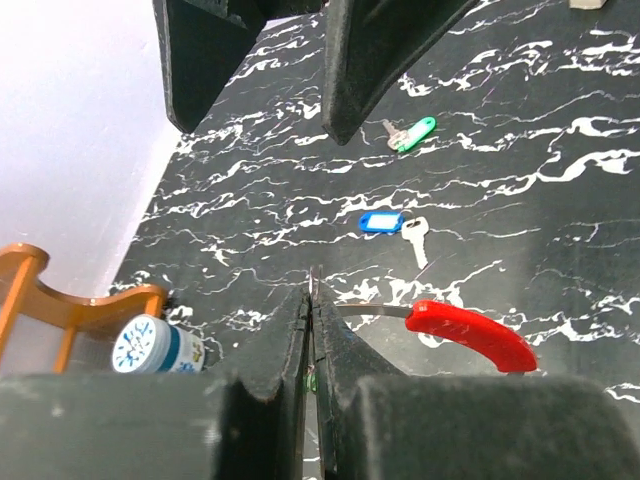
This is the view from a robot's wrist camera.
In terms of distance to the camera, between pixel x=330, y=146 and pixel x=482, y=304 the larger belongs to pixel x=330, y=146.
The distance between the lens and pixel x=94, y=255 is 63.8 centimeters.
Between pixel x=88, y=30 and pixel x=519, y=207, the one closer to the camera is pixel x=519, y=207.
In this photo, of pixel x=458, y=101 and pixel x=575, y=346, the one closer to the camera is pixel x=575, y=346.
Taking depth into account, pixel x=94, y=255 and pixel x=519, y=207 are 57.5 centimeters apart.
